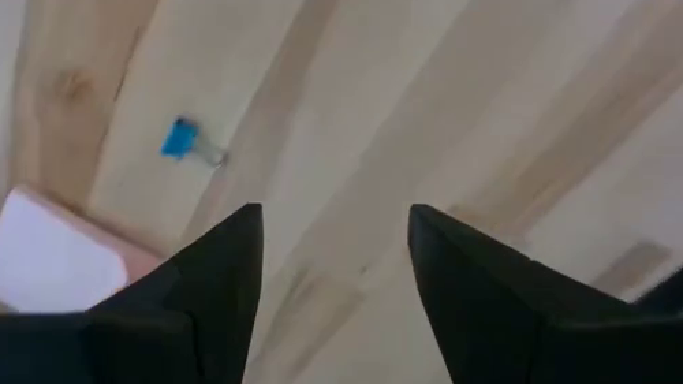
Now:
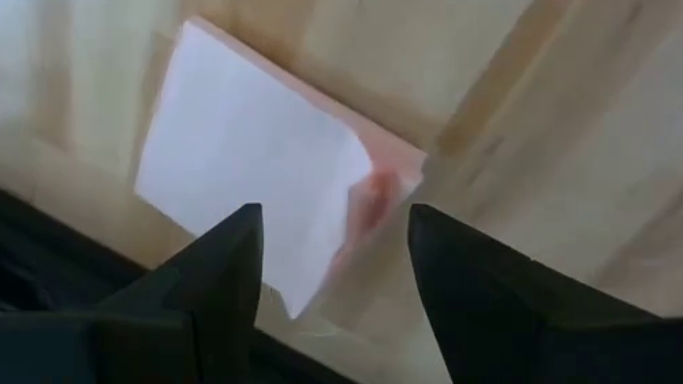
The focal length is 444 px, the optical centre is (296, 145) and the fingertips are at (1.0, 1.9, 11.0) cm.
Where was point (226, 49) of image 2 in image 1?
[40, 209]
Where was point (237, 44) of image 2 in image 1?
[48, 204]
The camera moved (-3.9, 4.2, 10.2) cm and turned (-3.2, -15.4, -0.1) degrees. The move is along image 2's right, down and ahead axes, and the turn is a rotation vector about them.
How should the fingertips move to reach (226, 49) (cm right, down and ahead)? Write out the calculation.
Same point in image 1: (40, 209)
Lens distortion: small
With the camera's turn undone = (40, 209) rotated by (3.2, 15.4, 0.1) degrees = (182, 178)
Shift in y = 178 - 49 = 129 px
Pixels from centre = 178 - 145 = 33 px
Depth = (focal length * move down - pixels from centre * move ahead) / shift = (444 * 4.2 - 33 * 10.2) / 129 = (1864.8 - 336.6) / 129 = 1528.2 / 129 = 11.8 cm
Right of the camera = (x - centre x) * depth / focal length = (226 - 296) * 11.8 / 444 = -1.9 cm
Down from the camera = (y - centre y) * depth / focal length = (49 - 145) * 11.8 / 444 = -2.6 cm
Offset = (right, down, depth) - fingertips = (-1.9, -2.6, 11.8) - (1.0, 1.9, 11.0) = (-2.9, -4.5, 0.8) cm
Is that point where the fingertips would close? no
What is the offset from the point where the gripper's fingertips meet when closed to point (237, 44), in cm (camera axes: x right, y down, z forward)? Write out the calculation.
Same point in image 1: (48, 204)
Lens distortion: small
With the camera's turn undone = (48, 204) rotated by (3.2, 15.4, 0.1) degrees = (188, 174)
Shift in y = 174 - 44 = 130 px
Pixels from centre = 174 - 145 = 29 px
Depth = (focal length * move down - pixels from centre * move ahead) / shift = (444 * 4.2 - 29 * 10.2) / 130 = (1864.8 - 295.8) / 130 = 1569 / 130 = 12.1 cm
Right of the camera = (x - centre x) * depth / focal length = (237 - 296) * 12.1 / 444 = -1.6 cm
Down from the camera = (y - centre y) * depth / focal length = (44 - 145) * 12.1 / 444 = -2.8 cm
Offset = (right, down, depth) - fingertips = (-1.6, -2.8, 12.1) - (1.0, 1.9, 11.0) = (-2.6, -4.7, 1.1) cm
Is that point where the fingertips would close? no
